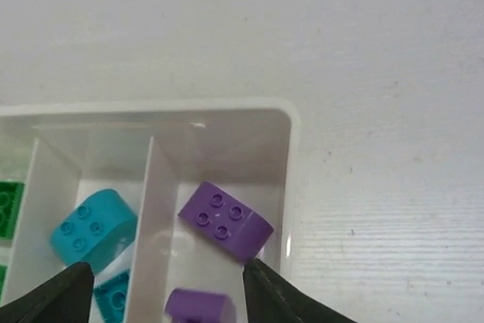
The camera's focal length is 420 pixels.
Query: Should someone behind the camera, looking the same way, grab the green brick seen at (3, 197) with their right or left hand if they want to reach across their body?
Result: right
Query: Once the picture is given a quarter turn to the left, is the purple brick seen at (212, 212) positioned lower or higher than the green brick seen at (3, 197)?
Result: higher
